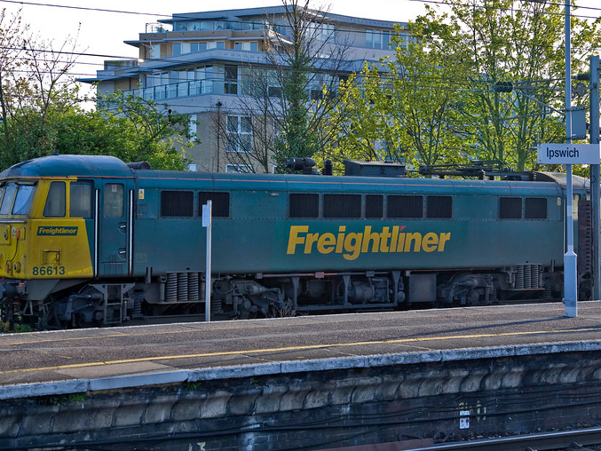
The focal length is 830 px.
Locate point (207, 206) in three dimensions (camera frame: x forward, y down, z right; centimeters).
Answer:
(1771, -41, -199)

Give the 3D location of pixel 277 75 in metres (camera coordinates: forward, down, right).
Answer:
(34.42, -6.20, -0.96)

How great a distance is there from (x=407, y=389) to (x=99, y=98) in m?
22.0

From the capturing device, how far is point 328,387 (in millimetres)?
11145

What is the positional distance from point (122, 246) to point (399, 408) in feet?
27.5

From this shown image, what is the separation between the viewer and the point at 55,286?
17.2m

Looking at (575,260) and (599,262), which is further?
(599,262)

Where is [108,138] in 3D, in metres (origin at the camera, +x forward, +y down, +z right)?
(26.69, -2.80, -6.20)

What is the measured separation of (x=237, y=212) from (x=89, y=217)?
11.8 feet

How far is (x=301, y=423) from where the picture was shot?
1109 centimetres

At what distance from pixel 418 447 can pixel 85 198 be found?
31.1 feet

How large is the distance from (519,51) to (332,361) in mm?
26172

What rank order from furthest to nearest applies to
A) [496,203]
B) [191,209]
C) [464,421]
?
[496,203]
[191,209]
[464,421]

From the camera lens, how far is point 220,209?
63.4 ft

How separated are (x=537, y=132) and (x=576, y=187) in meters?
10.1

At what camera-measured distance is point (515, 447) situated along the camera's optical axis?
1132cm

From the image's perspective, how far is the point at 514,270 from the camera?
23814 millimetres

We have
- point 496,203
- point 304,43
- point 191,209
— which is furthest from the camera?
point 304,43

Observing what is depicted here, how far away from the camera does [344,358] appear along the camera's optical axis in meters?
11.2

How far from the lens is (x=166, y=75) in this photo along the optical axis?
60.8 meters

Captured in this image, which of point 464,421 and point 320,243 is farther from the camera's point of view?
point 320,243

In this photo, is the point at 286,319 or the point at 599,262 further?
the point at 599,262

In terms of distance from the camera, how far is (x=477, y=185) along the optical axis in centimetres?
2298
